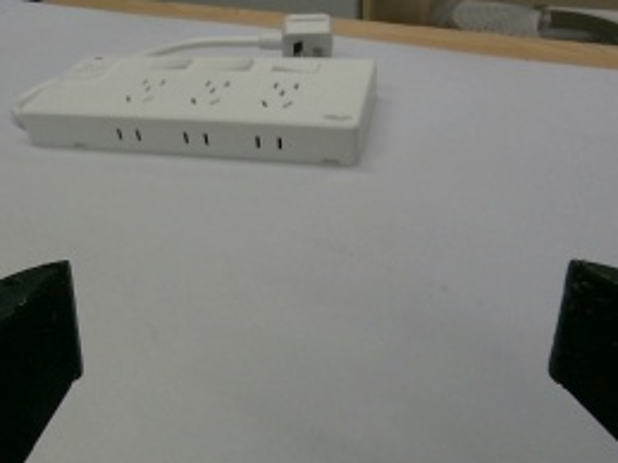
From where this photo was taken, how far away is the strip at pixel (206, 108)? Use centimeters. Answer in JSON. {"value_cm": 29.4}
